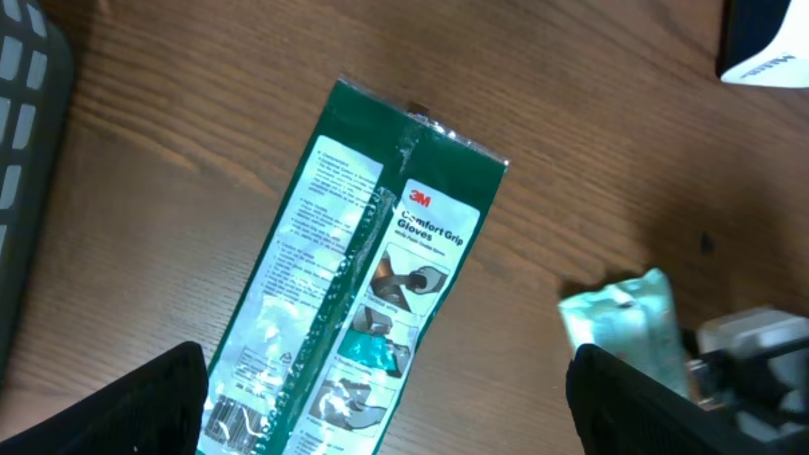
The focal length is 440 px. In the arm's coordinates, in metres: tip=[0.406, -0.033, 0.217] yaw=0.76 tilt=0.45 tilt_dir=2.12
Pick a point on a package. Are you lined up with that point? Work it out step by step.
Package: pixel (388, 200)
Going straight down, the gripper lands at: (352, 256)
Gap right in the picture ≈ 0.024 m
Gap up in the picture ≈ 0.040 m
Picture right, in the arm's axes = (cos(yaw), sin(yaw)) = (cos(0.76), sin(0.76)) = (0.725, 0.689)
Picture up, in the arm's axes = (-sin(yaw), cos(yaw)) = (-0.689, 0.725)
Move = gap right · picture right + gap up · picture up = 0.024 · (0.725, 0.689) + 0.040 · (-0.689, 0.725) = (-0.010, 0.046) m
Target = tip + move = (0.406, -0.033) + (-0.010, 0.046) = (0.396, 0.013) m
Length of the move = √((-0.010)² + 0.046²) = 0.047 m
Lined up (within 0.02 m)? 0.047 ≥ 0.02, so no
